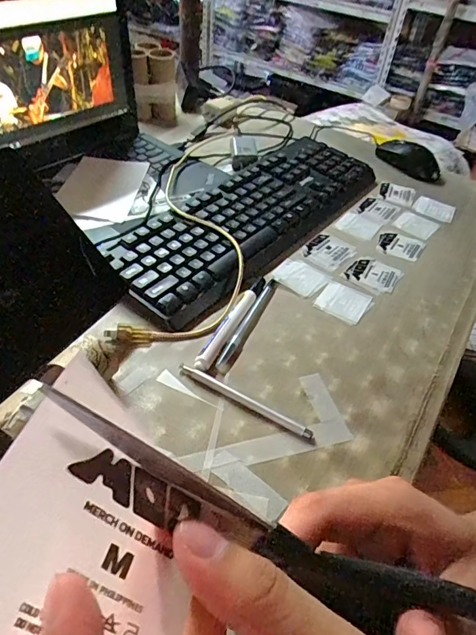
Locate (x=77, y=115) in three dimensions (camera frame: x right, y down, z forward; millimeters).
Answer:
(-236, -296, 634)

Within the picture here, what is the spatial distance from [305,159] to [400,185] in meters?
0.157

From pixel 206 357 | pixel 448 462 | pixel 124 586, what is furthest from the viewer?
pixel 448 462

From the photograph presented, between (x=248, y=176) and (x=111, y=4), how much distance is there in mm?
300

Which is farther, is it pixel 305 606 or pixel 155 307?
pixel 155 307

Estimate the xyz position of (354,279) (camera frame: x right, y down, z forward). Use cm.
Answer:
(13.7, -4.4, 51.4)

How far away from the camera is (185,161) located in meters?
0.678

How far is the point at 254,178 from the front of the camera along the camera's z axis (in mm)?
607

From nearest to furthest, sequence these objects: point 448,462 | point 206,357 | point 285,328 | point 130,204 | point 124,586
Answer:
point 124,586 < point 206,357 < point 285,328 < point 130,204 < point 448,462

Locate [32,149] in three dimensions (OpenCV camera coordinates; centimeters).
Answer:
(-28.4, -23.2, 59.5)

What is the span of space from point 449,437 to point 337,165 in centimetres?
92.0

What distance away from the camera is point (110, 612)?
105mm

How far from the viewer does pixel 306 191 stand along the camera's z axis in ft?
1.986

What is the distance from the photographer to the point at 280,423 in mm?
361

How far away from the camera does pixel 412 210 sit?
0.634 metres

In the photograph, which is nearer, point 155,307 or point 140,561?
point 140,561

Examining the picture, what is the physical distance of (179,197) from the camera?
1.939 feet

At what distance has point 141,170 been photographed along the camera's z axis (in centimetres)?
63.5

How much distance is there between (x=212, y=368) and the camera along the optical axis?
1.296 ft

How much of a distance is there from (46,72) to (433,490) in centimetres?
123.6

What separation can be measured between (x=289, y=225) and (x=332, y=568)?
455mm

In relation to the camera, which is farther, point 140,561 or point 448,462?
point 448,462

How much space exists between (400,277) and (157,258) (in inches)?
11.40
